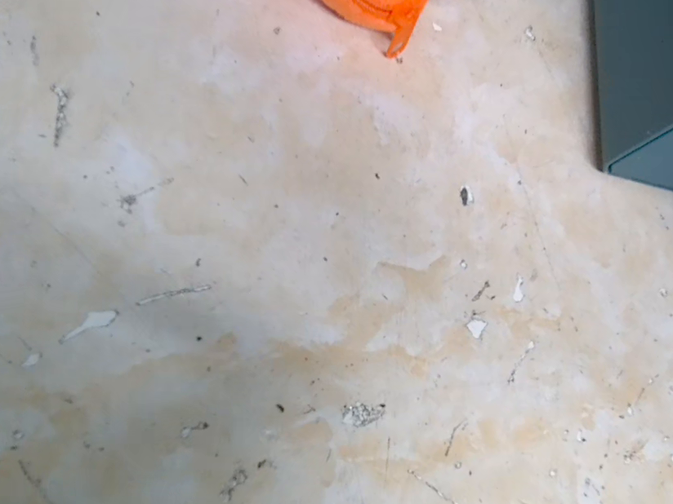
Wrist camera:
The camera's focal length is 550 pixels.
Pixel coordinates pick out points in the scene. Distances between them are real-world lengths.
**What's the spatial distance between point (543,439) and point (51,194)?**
~17.2 cm.

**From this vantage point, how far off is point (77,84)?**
~17.0 cm.

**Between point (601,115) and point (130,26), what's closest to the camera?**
Point (130,26).

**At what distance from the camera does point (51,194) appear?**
~16.0 cm.

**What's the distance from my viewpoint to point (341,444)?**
~16.4 cm.

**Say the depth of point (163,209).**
~16.8 cm.

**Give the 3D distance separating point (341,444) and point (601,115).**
~16.6 cm.

